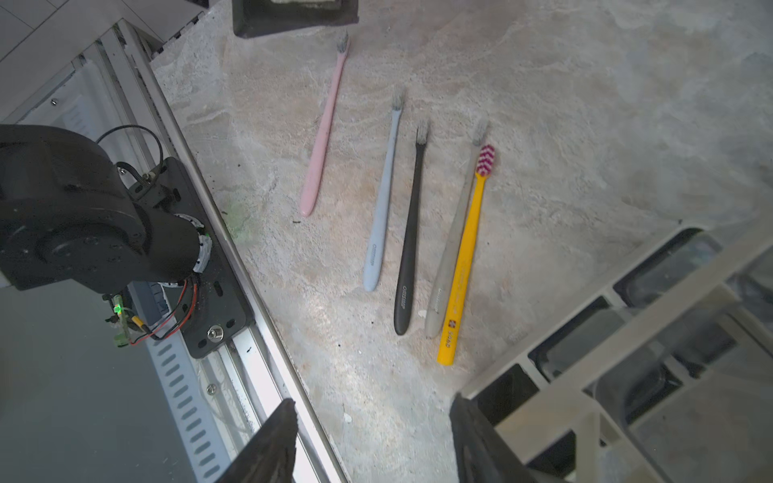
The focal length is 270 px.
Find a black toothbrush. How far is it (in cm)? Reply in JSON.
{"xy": [404, 297], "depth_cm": 24.1}
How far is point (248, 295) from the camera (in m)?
0.275
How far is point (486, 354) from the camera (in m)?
0.229
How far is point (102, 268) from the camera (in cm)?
19.5
